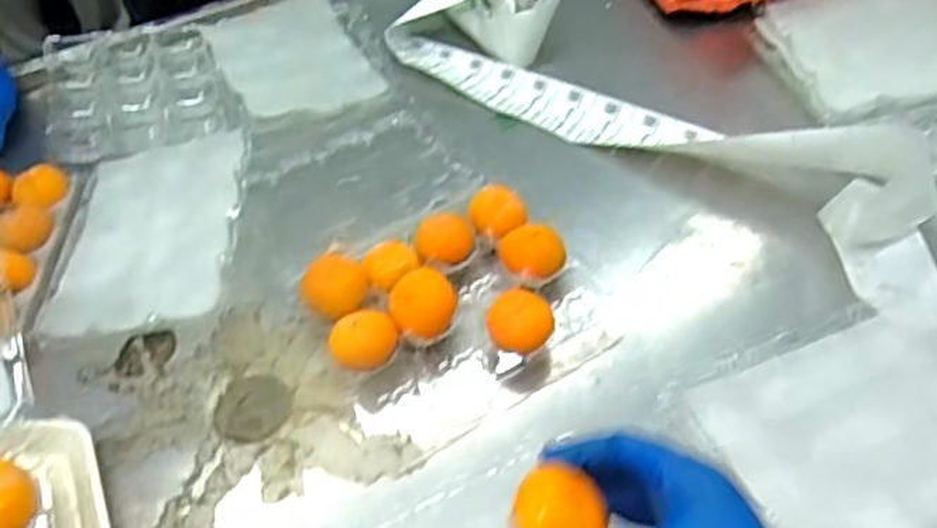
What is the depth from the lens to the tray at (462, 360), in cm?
67.4
